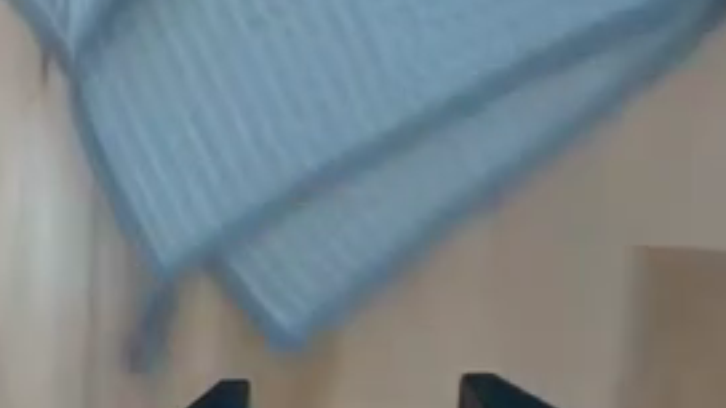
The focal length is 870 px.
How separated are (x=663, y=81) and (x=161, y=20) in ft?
0.49

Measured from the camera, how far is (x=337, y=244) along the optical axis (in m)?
0.26

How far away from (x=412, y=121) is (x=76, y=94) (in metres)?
0.10

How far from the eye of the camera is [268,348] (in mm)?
260

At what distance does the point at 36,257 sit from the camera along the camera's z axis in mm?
252

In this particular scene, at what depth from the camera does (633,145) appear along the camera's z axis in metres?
0.27

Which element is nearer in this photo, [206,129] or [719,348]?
[206,129]

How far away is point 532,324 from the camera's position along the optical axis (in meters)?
0.27

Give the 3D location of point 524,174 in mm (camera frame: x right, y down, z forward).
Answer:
(47, -8, 266)

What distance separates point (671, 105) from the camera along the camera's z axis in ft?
0.89

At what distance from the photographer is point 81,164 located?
0.25 m

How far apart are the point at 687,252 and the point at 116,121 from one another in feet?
0.58

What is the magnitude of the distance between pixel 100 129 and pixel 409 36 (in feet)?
0.31

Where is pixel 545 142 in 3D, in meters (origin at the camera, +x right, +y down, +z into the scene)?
(0.053, -0.018, 0.266)

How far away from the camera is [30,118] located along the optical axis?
0.819 feet

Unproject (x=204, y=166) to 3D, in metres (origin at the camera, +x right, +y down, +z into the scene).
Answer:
(-0.048, -0.011, 0.255)

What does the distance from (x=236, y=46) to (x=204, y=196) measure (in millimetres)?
45

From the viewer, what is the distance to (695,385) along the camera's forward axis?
0.28 meters

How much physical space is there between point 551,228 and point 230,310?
0.328ft
